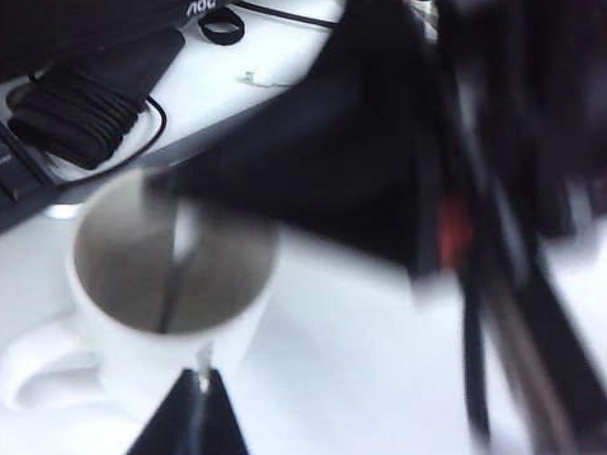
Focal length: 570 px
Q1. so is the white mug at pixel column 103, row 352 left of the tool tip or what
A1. yes

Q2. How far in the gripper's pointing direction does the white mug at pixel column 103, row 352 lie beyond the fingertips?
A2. 9.2 centimetres

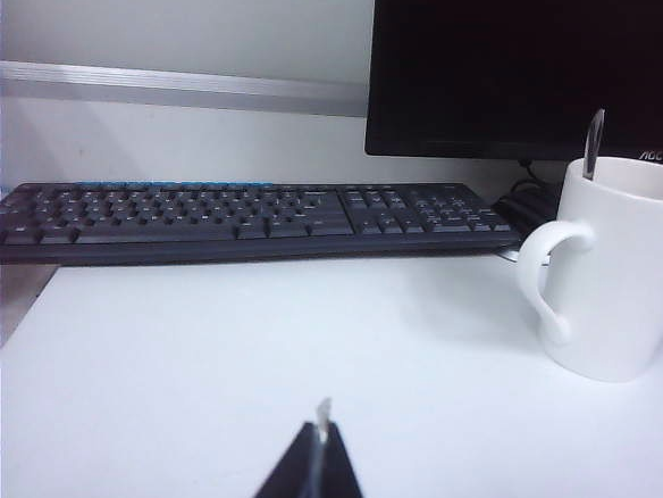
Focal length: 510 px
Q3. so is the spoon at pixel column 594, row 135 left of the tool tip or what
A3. no

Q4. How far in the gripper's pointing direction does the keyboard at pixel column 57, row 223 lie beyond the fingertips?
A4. 29.1 centimetres

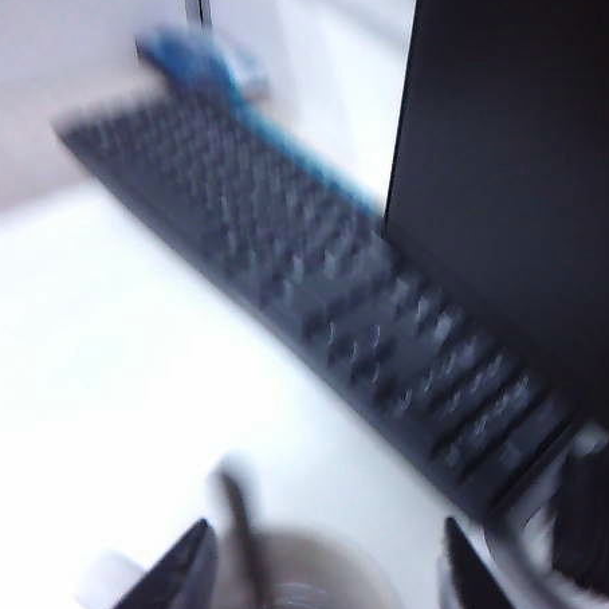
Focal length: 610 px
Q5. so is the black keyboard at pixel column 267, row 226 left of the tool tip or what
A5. yes

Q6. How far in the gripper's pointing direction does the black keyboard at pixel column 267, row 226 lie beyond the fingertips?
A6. 32.4 centimetres

